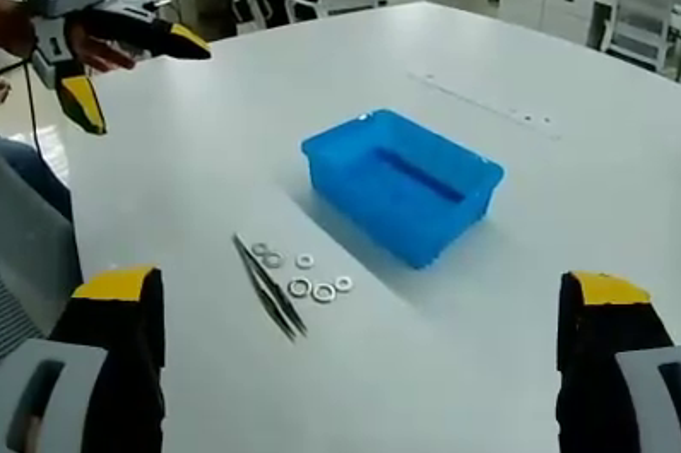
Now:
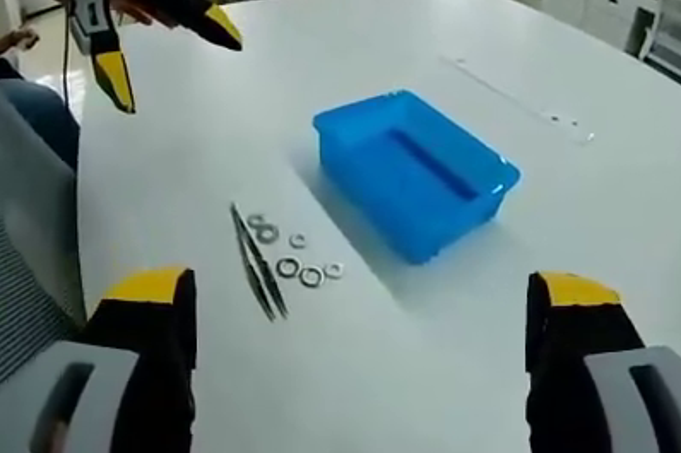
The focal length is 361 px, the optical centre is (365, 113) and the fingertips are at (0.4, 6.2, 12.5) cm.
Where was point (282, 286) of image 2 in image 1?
[297, 306]
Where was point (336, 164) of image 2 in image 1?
[328, 186]
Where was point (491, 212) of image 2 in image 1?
[482, 211]
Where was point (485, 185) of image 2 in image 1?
[472, 186]
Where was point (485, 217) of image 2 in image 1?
[476, 217]
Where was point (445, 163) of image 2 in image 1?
[432, 172]
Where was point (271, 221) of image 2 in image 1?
[274, 247]
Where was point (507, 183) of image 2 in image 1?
[492, 182]
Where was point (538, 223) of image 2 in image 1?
[527, 217]
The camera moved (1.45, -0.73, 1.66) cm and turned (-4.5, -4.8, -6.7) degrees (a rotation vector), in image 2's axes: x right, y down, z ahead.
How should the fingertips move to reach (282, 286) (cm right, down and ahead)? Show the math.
In image 1: (297, 306)
Lens distortion: too large to triangulate
Estimated depth ≈ 24.5 cm
Right of the camera ≈ -6.2 cm
Down from the camera ≈ 13.1 cm
Offset = (right, down, depth) - fingertips = (-6.2, 13.1, 24.5) - (0.4, 6.2, 12.5) = (-6.6, 6.9, 12.0) cm
Between the fingers? no
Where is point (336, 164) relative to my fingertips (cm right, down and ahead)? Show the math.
In image 1: (328, 186)
Lens distortion: small
Corrected for the turn = (328, 186) rotated by (4.5, 4.8, 6.7) degrees = (352, 154)
Disparity in x = 352 - 336 = 16 px
Pixels from centre = 352 - 365 = -13 px
Depth = (focal length × move right - pixels from centre × move ahead) / disparity = (361 × 1.45 - (-13) × 1.66) / 16 = (523.45 - (-21.58)) / 16 = 545.03 / 16 = 34.1 cm
Right of the camera = (x - centre x) × depth / focal length = (336 - 365) × 34.1 / 361 = -2.7 cm
Down from the camera = (y - centre y) × depth / focal length = (164 - 113) × 34.1 / 361 = 4.8 cm
Offset = (right, down, depth) - fingertips = (-2.7, 4.8, 34.1) - (0.4, 6.2, 12.5) = (-3.1, -1.4, 21.6) cm
Between the fingers? no
